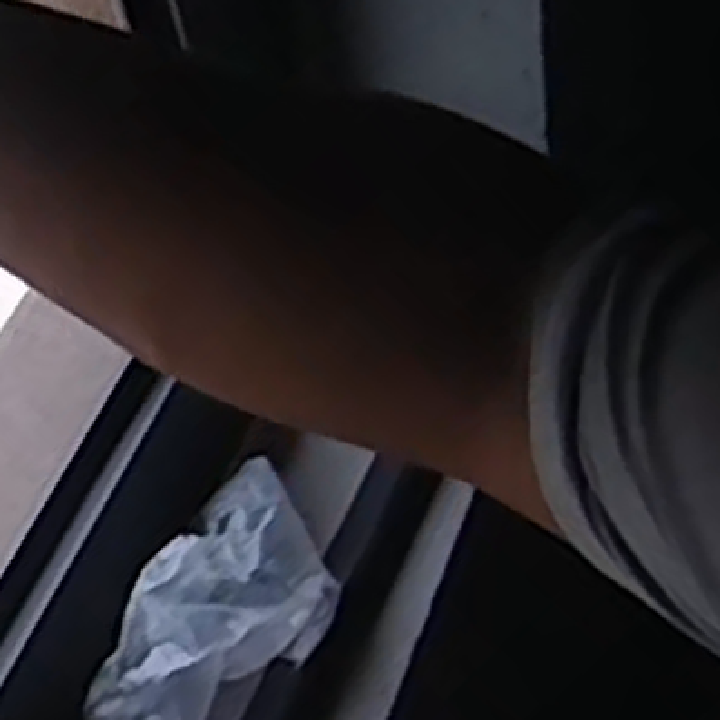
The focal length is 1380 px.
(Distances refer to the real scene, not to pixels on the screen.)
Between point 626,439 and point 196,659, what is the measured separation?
483mm

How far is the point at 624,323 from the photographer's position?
344mm

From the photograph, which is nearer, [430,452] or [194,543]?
[430,452]

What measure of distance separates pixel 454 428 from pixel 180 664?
1.340 ft

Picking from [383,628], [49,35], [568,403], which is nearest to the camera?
[568,403]

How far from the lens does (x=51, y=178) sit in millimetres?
406

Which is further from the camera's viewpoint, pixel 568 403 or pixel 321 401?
pixel 321 401

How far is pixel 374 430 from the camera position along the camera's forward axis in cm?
40.8

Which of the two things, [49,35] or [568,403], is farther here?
[49,35]

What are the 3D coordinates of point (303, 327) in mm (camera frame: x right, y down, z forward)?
(-17, -10, 408)

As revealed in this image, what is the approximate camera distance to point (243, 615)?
2.542ft

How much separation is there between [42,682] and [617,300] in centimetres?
50.9

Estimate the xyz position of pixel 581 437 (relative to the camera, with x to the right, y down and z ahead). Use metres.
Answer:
(0.056, 0.020, 0.347)

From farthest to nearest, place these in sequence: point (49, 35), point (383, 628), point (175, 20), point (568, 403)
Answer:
point (383, 628)
point (175, 20)
point (49, 35)
point (568, 403)

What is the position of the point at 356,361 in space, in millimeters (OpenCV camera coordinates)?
(-1, 1, 407)

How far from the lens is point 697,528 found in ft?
1.032

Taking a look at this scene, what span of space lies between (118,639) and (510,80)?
0.389m

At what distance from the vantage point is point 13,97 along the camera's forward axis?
1.317 ft

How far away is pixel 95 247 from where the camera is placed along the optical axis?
40.8cm

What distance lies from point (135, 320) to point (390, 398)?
7.9cm

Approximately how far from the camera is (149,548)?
0.821 metres

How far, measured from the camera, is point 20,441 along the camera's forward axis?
936 millimetres

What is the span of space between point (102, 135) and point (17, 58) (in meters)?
0.032
